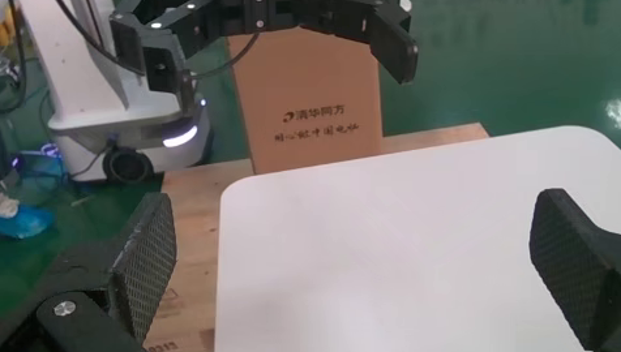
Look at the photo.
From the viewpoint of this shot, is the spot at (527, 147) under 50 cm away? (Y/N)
N
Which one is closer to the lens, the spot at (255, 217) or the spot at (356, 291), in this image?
the spot at (356, 291)
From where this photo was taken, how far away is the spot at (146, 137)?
approximately 229.8 cm
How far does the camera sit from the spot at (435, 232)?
approximately 72.2 cm
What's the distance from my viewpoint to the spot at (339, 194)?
approximately 80.1 cm
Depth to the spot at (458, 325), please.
approximately 59.5 cm
